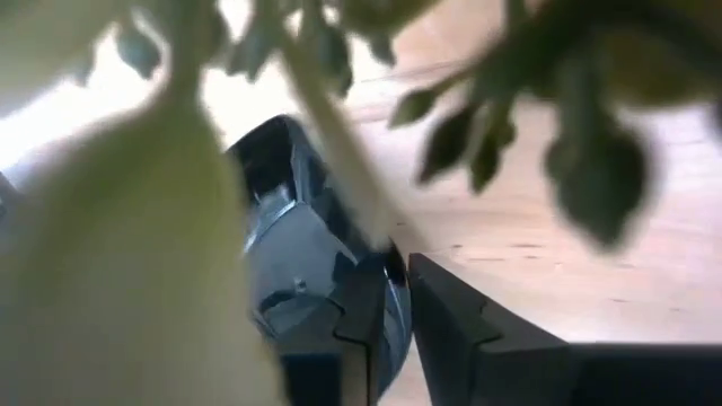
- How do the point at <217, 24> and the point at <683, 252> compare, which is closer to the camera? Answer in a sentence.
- I'd say the point at <683, 252>.
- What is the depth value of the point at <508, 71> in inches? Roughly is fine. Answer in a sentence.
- I'd say 4 inches.
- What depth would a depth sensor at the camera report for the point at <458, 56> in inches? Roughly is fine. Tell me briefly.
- Roughly 4 inches.
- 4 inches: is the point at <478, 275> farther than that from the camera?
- yes
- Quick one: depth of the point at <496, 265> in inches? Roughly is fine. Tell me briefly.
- Approximately 5 inches.
